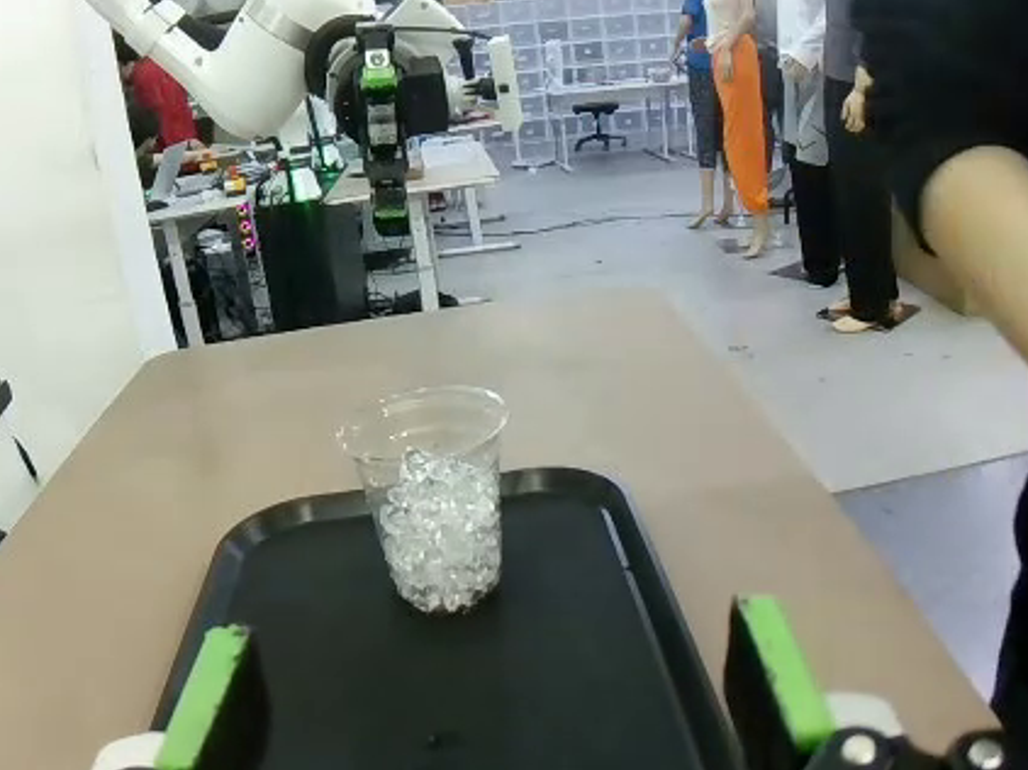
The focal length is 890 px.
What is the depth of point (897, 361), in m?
2.748
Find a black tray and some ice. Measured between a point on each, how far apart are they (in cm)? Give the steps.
Black tray: pixel (563, 698), depth ≈ 37.4 cm
Ice: pixel (439, 520), depth ≈ 43.0 cm
Offset across the image ≈ 9.1 cm
Depth offset = 43.0 − 37.4 = 5.6 cm
Total distance = √(offset across the image² + depth offset²) = √(9.1² + 5.6²) = 10.7 cm
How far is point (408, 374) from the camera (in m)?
0.809
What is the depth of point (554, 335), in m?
0.847
